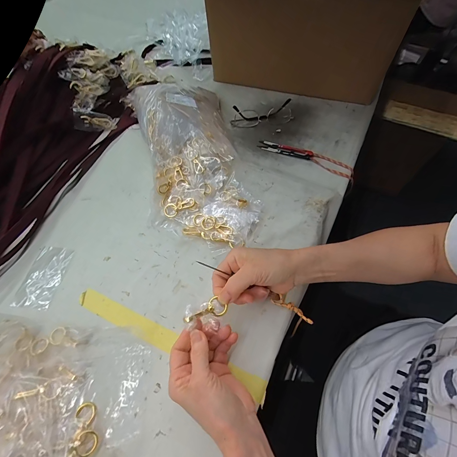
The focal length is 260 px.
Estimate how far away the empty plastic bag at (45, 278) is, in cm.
36.6
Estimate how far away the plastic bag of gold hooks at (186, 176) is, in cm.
43.3
